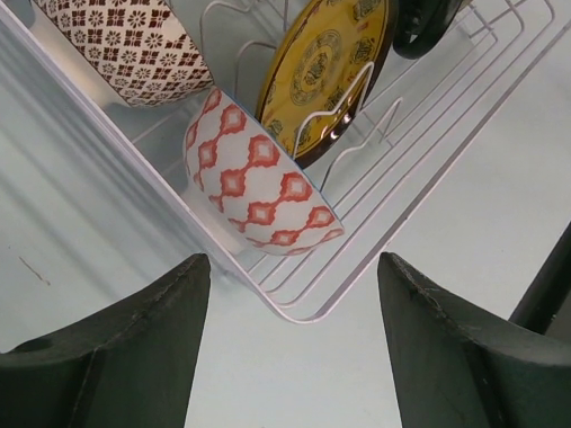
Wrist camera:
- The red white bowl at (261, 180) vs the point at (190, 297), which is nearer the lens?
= point at (190, 297)
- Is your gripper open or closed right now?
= It is open.
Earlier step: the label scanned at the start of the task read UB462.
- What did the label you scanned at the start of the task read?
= UB462
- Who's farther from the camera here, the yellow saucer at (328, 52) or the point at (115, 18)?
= yellow saucer
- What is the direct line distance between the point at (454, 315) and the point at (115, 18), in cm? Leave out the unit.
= 20.5
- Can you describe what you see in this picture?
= I see a white wire dish rack on a pale surface holding patterned bowls and a yellow and black plate, with my two dark gripper fingers at the bottom.
